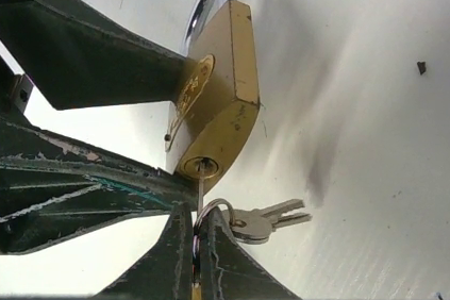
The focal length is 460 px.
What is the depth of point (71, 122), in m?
0.33
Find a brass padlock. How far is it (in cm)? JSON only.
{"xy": [216, 104], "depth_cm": 14.5}
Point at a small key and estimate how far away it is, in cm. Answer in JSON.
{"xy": [256, 221], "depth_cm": 15.5}
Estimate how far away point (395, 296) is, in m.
0.16
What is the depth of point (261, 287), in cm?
8.2
